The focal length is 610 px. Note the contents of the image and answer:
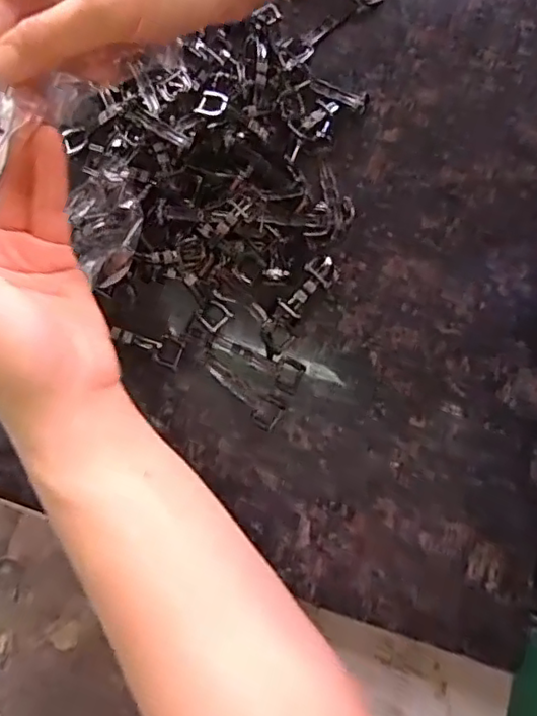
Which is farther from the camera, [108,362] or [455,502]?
[455,502]

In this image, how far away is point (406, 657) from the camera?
1.326ft

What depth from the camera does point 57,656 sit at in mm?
345

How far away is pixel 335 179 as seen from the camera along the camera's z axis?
13.98 inches

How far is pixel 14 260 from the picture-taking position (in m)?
0.274

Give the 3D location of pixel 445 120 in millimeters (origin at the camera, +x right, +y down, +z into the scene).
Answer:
(107, -146, 352)

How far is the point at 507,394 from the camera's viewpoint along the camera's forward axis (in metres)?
0.365

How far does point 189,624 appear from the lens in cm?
26.3

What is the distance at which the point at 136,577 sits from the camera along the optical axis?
261mm

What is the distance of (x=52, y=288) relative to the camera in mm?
278

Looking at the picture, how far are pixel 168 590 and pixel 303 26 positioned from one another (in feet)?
1.029

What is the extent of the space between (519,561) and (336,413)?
0.391ft

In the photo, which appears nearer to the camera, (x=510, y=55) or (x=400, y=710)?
(x=510, y=55)

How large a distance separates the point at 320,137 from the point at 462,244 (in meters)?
0.104

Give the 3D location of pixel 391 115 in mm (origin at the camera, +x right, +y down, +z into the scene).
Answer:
(75, -149, 352)

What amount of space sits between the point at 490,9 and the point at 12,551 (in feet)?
1.348

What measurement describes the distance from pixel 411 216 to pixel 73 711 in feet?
1.017

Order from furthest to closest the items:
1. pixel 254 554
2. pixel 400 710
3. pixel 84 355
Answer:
pixel 400 710 > pixel 254 554 > pixel 84 355

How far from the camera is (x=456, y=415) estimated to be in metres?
0.366

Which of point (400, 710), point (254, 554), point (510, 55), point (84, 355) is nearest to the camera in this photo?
point (84, 355)

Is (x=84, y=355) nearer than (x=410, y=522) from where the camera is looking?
Yes

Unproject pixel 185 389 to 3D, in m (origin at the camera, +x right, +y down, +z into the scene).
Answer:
(-0.049, 0.013, 0.365)
